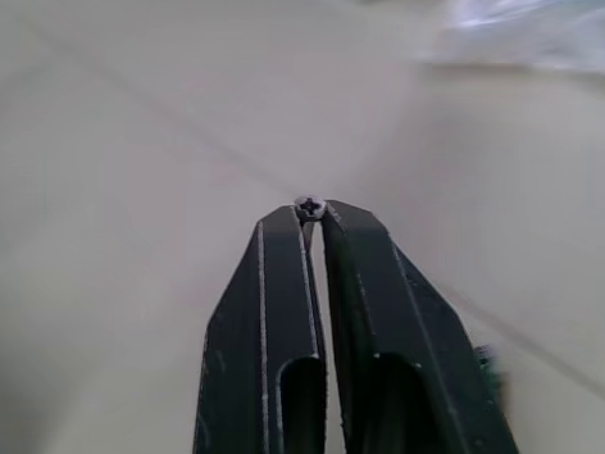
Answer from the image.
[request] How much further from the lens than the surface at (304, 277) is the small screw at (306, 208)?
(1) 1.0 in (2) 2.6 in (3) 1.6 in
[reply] (1) 1.0 in
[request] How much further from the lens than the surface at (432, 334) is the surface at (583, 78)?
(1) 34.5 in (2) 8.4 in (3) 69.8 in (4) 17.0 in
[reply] (2) 8.4 in
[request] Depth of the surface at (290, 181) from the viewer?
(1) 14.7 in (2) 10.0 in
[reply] (2) 10.0 in
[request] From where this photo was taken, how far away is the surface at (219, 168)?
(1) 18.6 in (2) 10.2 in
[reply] (2) 10.2 in
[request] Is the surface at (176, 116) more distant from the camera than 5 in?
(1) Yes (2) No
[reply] (1) Yes
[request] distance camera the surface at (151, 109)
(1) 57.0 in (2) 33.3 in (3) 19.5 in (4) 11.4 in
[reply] (4) 11.4 in
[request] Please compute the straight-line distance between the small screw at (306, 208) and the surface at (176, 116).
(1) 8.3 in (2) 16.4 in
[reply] (1) 8.3 in
